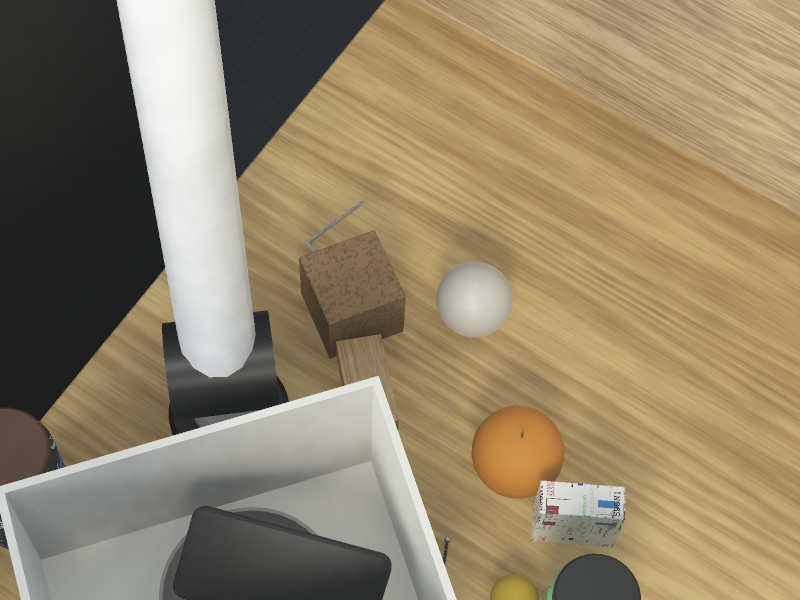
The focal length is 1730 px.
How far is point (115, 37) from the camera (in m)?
1.877
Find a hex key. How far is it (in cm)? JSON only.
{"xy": [331, 225], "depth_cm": 157.9}
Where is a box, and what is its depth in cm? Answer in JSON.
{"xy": [578, 513], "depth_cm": 139.1}
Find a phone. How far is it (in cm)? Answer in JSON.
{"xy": [272, 562], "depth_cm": 135.4}
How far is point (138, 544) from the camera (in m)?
1.446
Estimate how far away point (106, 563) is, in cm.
143.8
